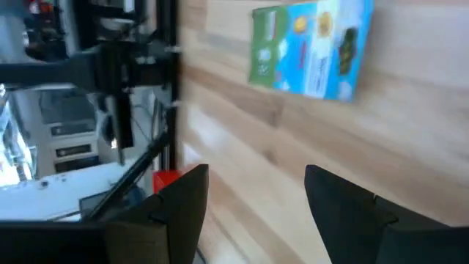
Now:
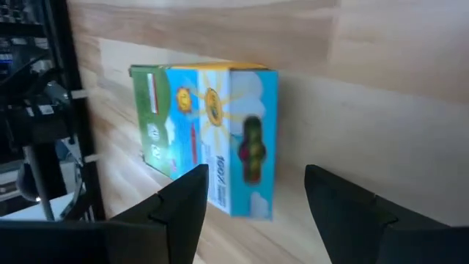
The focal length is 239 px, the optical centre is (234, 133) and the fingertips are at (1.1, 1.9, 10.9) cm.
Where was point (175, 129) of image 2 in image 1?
[288, 47]
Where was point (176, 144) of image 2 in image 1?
[286, 58]
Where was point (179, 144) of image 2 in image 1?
[289, 58]
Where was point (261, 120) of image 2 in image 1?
[358, 29]
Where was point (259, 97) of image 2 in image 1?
[359, 14]
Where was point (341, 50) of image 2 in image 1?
out of view
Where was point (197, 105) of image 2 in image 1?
[311, 25]
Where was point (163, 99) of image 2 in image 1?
[280, 27]
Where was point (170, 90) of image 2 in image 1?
[289, 20]
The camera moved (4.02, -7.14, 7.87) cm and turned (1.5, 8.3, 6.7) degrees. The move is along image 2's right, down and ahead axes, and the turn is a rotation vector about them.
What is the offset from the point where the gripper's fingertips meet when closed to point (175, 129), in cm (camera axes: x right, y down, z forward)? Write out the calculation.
In image 1: (288, 47)
Lens distortion: small
Corrected for the turn = (288, 47) rotated by (-1.5, -8.3, -6.7) degrees = (243, 52)
Parallax in y = 52 - 129 = -77 px
Pixels from centre = 52 - 133 = -81 px
Depth = (focal length · move down - pixels from centre · move ahead) / parallax = (239 · (-7.14) - (-81) · 7.87) / (-77) = (-1706.46 - (-637.47)) / (-77) = -1068.99 / (-77) = 13.9 cm
Right of the camera = (x - centre x) · depth / focal length = (175 - 234) · 13.9 / 239 = -3.4 cm
Down from the camera = (y - centre y) · depth / focal length = (129 - 133) · 13.9 / 239 = -0.2 cm
Offset = (right, down, depth) - fingertips = (-3.4, -0.2, 13.9) - (1.1, 1.9, 10.9) = (-4.5, -2.1, 3.0) cm
Would the fingertips close on that exact spot? no
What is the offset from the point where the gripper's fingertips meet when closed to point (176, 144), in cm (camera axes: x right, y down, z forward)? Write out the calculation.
In image 1: (286, 58)
Lens distortion: small
Corrected for the turn = (286, 58) rotated by (-1.5, -8.3, -6.7) degrees = (242, 63)
Parallax in y = 63 - 144 = -81 px
Pixels from centre = 63 - 133 = -70 px
Depth = (focal length · move down - pixels from centre · move ahead) / parallax = (239 · (-7.14) - (-70) · 7.87) / (-81) = (-1706.46 - (-550.9)) / (-81) = -1155.56 / (-81) = 14.3 cm
Right of the camera = (x - centre x) · depth / focal length = (176 - 234) · 14.3 / 239 = -3.5 cm
Down from the camera = (y - centre y) · depth / focal length = (144 - 133) · 14.3 / 239 = 0.7 cm
Offset = (right, down, depth) - fingertips = (-3.5, 0.7, 14.3) - (1.1, 1.9, 10.9) = (-4.6, -1.2, 3.4) cm
Would the fingertips close on that exact spot? no
